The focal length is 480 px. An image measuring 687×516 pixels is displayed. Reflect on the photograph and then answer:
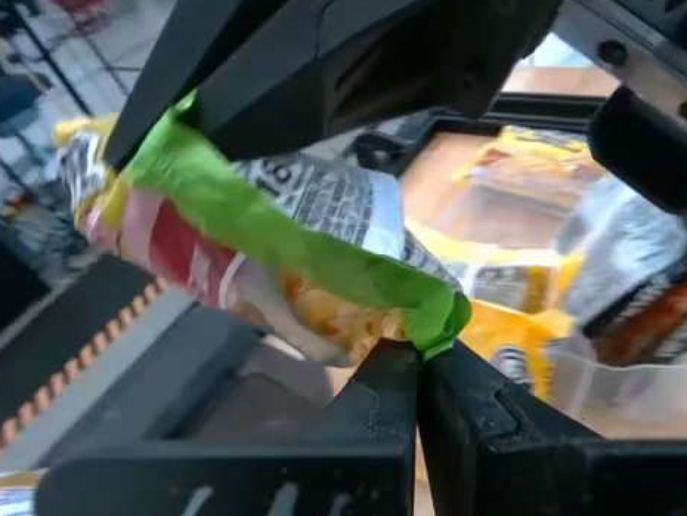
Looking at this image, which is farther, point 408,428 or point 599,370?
point 599,370

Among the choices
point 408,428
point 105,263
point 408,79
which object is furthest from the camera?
point 105,263

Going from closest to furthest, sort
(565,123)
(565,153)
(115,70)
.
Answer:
(565,153)
(565,123)
(115,70)

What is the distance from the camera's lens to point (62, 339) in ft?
6.198

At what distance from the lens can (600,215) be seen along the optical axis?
0.310 metres

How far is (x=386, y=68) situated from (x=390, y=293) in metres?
0.041

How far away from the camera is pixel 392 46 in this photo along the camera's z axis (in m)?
0.083

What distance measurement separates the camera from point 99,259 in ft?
7.266

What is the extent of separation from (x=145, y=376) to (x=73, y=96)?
9.119 ft

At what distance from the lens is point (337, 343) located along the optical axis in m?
0.103

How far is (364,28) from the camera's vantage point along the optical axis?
7.7 cm

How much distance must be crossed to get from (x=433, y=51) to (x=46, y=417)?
6.220 feet

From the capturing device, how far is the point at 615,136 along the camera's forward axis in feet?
0.377

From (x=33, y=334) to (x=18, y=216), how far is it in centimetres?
98.5

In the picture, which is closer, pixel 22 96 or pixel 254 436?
pixel 254 436

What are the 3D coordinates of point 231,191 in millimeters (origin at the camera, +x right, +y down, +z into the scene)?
(-19, -11, 83)

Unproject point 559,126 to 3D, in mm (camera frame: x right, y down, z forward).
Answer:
(248, -151, 534)

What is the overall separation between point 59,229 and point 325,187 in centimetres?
270.9

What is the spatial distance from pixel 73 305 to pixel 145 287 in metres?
0.336

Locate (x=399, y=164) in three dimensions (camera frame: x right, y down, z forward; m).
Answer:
(0.067, -0.109, 0.559)

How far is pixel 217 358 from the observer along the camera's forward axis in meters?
0.400

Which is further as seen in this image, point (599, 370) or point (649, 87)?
point (599, 370)

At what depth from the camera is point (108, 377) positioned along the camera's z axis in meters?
1.664
